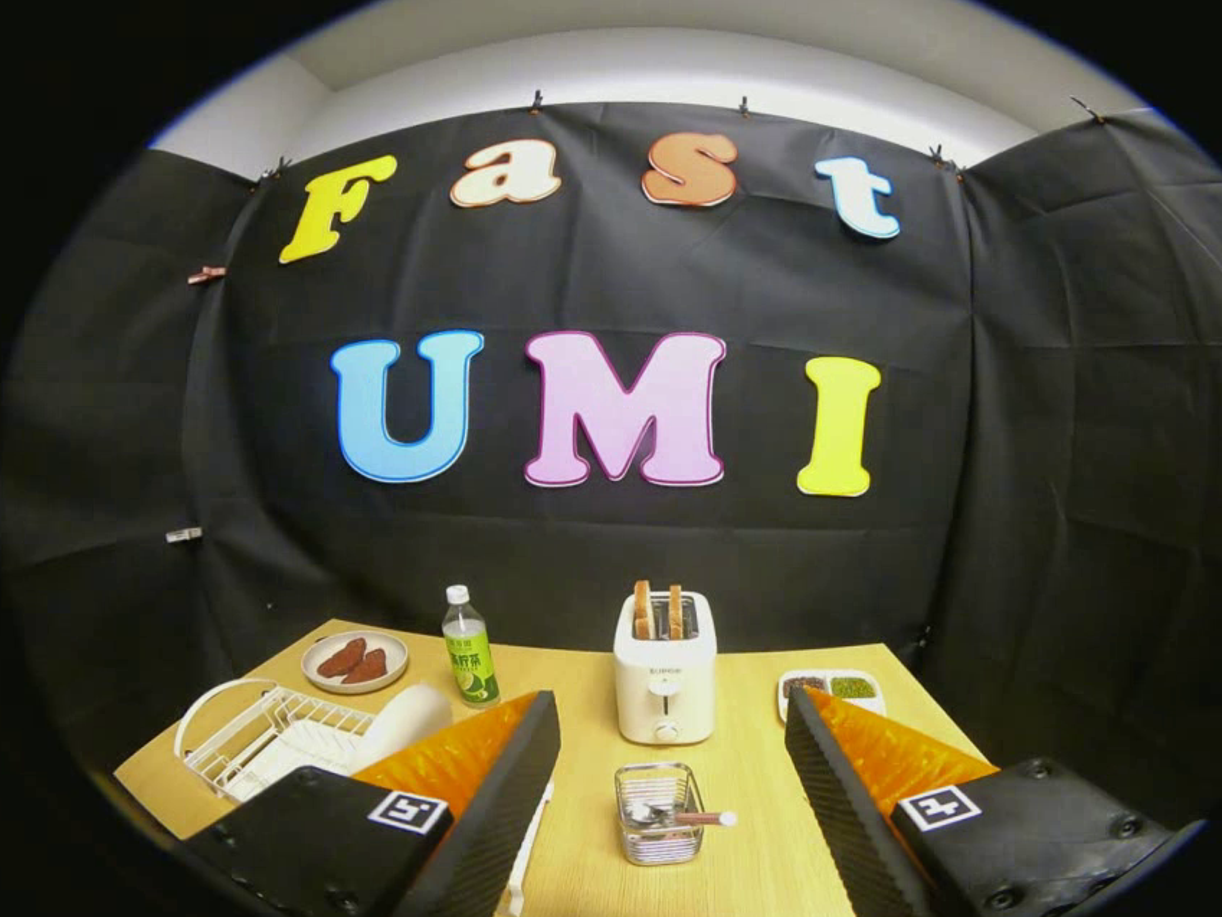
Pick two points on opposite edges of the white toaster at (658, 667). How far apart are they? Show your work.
Real size ≈ 10.8 cm
Edge pixels: (616, 667), (714, 667)
Size in the image = 714 - 616 = 98 px
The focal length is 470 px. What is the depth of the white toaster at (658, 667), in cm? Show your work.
Distance from the camera = focal length · real size / size in the image = 470 · 10.8 / 98 = 51.8 cm
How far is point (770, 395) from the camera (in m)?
0.808
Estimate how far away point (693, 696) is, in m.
0.491
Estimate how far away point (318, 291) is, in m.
0.660
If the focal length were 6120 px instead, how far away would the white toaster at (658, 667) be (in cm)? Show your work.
Distance from the camera = focal length · real size / size in the image = 6120 · 10.8 / 98 = 674.4 cm
